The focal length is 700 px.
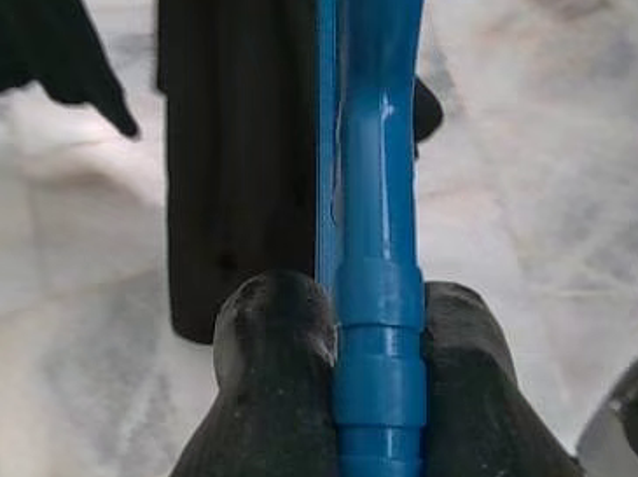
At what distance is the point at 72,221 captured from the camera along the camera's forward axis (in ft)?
2.90

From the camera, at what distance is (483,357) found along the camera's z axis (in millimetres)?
76

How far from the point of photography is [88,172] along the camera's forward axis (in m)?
0.91

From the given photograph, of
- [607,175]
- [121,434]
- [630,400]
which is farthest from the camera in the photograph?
[607,175]

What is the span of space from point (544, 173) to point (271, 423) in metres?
0.95

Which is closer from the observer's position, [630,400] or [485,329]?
[485,329]

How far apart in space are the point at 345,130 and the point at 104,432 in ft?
2.59

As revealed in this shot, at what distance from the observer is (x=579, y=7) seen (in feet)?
3.44

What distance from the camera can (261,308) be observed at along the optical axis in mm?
85

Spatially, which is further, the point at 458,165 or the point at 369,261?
the point at 458,165

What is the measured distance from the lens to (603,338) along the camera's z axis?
878 mm

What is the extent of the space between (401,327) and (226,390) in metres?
0.02

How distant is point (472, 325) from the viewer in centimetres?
8.2

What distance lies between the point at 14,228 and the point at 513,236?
0.64 meters

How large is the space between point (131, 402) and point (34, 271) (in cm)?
21.0

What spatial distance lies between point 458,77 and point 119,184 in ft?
1.61

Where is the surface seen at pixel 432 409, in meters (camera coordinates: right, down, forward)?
(0.011, 0.017, 0.070)

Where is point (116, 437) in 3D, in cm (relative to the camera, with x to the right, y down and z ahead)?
(-23.7, 23.3, 79.2)

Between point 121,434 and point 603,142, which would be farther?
point 603,142

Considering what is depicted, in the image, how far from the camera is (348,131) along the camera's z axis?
84mm

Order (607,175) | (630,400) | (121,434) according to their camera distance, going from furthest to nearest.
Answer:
1. (607,175)
2. (121,434)
3. (630,400)

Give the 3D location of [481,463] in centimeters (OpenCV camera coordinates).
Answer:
(1.4, 2.0, 6.1)

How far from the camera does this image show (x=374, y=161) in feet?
0.27
